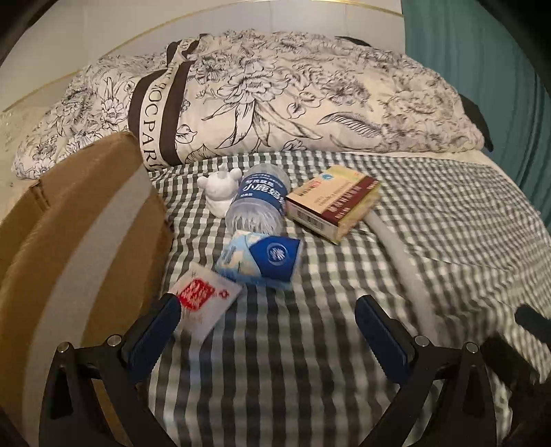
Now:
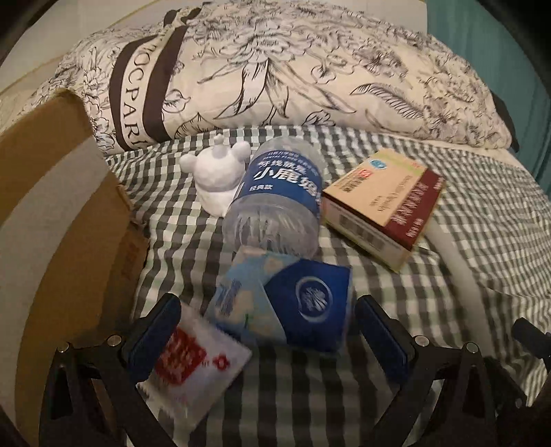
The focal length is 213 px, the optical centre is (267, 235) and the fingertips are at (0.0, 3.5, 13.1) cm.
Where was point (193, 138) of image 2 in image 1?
[200, 163]
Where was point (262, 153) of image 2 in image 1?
[248, 175]
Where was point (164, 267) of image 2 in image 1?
[185, 249]
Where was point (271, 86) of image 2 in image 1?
[257, 123]
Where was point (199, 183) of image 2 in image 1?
[209, 195]
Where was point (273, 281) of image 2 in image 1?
[254, 246]
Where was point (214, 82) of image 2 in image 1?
[214, 120]
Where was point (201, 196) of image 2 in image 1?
[210, 204]
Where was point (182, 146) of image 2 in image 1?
[191, 169]
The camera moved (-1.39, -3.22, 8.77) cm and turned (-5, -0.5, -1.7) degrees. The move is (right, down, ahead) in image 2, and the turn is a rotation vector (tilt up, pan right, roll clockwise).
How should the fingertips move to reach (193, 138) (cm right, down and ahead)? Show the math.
Same point in image 1: (200, 163)
Lens distortion: too large to triangulate
Estimated depth ≈ 25.1 cm
Right of the camera ≈ -9.9 cm
Down from the camera ≈ -13.1 cm
From the fingertips = (right, down, depth) − fingertips = (-9.9, -13.1, 25.1) − (0.0, 3.5, 13.1) = (-9.9, -16.6, 12.0) cm
Between the fingers? no
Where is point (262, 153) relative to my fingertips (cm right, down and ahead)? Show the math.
Same point in image 1: (248, 175)
Lens distortion: small
Without the rotation = (248, 175) rotated by (5, 0.5, 1.7) degrees = (251, 154)
Shift in x = 251 − 262 = -11 px
Pixels from centre = 251 − 267 = -16 px
Depth = (focal length × move right − pixels from centre × move ahead) / shift = (213 × (-1.39) − (-16) × 8.77) / (-11) = (-296.07 − (-140.32)) / (-11) = -155.75 / (-11) = 14.2 cm
Right of the camera ≈ -0.3 cm
Down from the camera ≈ -5.8 cm
From the fingertips = (right, down, depth) − fingertips = (-0.3, -5.8, 14.2) − (0.0, 3.5, 13.1) = (-0.3, -9.3, 1.1) cm
Between the fingers? no
